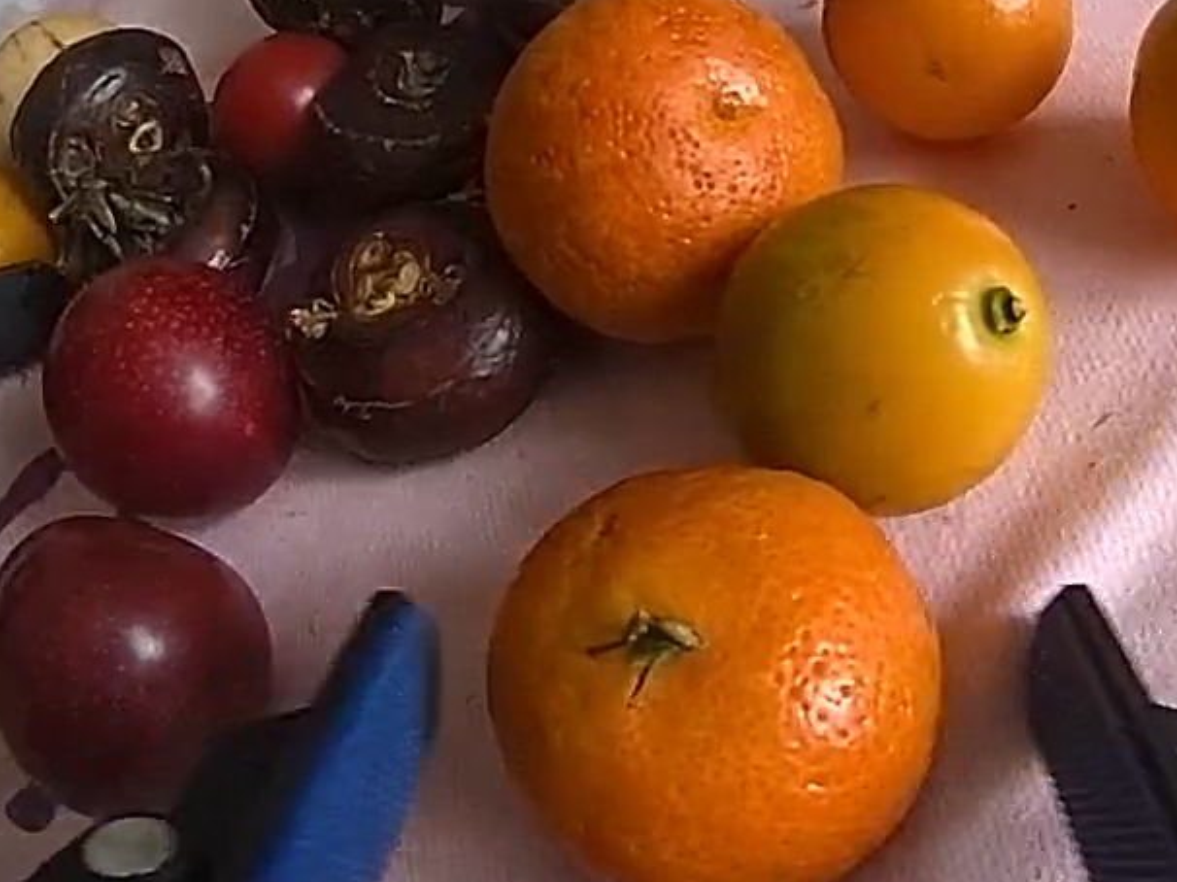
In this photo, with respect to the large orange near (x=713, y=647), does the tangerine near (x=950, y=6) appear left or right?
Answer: right
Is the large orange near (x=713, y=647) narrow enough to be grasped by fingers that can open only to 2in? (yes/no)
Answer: Yes
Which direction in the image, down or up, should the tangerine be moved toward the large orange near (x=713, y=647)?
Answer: down
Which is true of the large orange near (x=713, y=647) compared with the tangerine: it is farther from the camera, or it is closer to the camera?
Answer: closer
